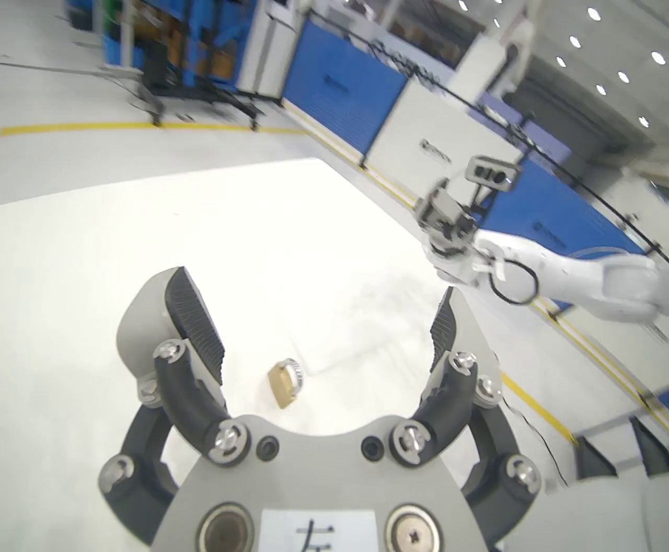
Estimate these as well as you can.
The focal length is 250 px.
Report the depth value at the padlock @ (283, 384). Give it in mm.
270
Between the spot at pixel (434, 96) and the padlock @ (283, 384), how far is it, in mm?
3030
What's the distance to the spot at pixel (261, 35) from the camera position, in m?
2.255
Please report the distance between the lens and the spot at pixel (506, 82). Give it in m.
6.468
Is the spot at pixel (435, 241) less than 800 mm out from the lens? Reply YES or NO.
YES
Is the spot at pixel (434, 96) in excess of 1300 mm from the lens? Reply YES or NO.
YES
